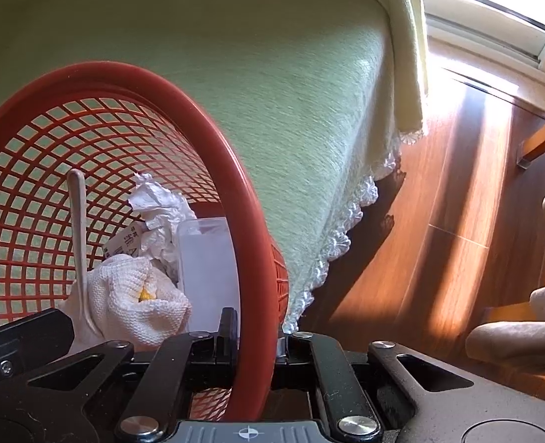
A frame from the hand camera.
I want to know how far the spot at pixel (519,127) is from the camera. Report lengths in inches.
Maybe 27.3 in.
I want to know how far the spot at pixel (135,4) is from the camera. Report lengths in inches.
Maybe 16.7 in.
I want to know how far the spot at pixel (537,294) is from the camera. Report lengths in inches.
Maybe 14.7 in.
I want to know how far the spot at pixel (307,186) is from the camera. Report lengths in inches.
Maybe 13.5 in.
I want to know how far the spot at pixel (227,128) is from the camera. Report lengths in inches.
Maybe 13.6 in.
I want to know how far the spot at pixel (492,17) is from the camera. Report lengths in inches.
Maybe 26.7 in.
